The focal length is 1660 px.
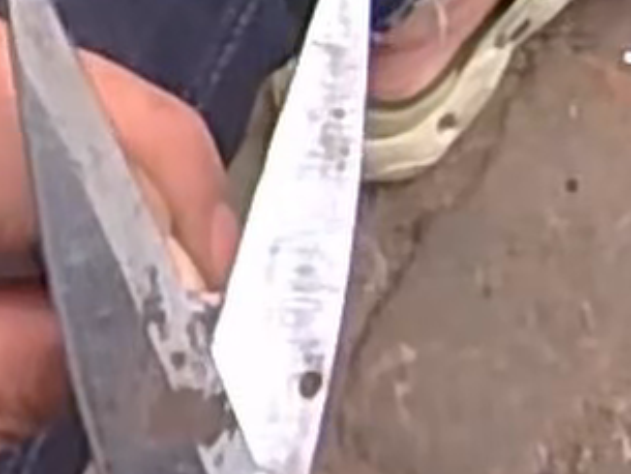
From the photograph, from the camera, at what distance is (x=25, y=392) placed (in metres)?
0.21

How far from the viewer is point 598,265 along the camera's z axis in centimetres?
76.9

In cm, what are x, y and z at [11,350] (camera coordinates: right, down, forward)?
(-3.7, 1.4, 20.4)

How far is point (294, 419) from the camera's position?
210mm

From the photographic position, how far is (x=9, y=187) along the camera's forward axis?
192mm

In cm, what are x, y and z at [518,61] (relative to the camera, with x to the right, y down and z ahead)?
(9.8, -8.5, 80.2)

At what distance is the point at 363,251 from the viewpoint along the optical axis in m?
0.79

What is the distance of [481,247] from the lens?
0.78 metres

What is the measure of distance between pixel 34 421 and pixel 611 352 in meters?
0.58

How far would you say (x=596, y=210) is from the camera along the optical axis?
775 mm

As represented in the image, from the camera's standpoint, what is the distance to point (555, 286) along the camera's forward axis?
76.8 centimetres

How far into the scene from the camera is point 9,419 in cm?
20.9

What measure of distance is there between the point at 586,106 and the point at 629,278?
0.09 meters

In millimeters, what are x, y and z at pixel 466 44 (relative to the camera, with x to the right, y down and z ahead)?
(68, -87, 748)
